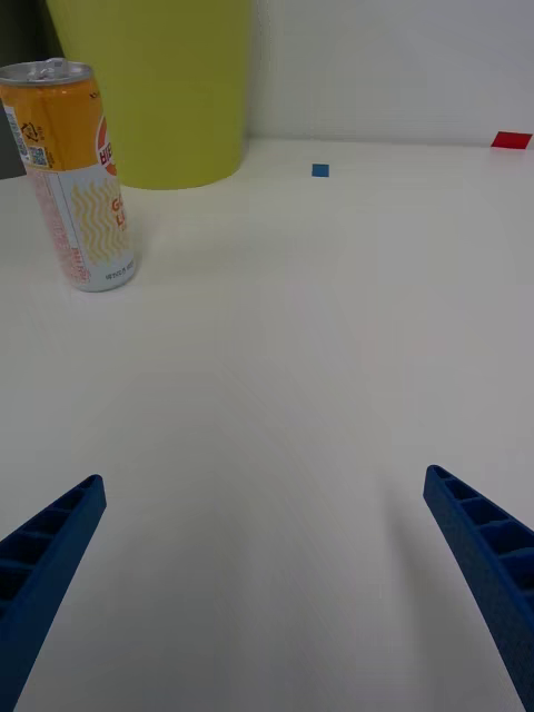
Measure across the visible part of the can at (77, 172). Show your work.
Physical span ≈ 5.1 cm
Edge pixels: (32, 184), (115, 163)
Span in the image = √((115 − 32)² + (184 − 163)²) = 86 px
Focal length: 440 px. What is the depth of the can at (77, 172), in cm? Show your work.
Distance = focal length × physical span / span in the image = 440 × 5.1 / 86 = 26.1 cm
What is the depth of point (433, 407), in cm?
24.2
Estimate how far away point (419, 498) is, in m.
0.20
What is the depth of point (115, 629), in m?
0.16
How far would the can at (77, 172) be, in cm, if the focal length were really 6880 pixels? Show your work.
Distance = focal length × physical span / span in the image = 6880 × 5.1 / 86 = 408.0 cm
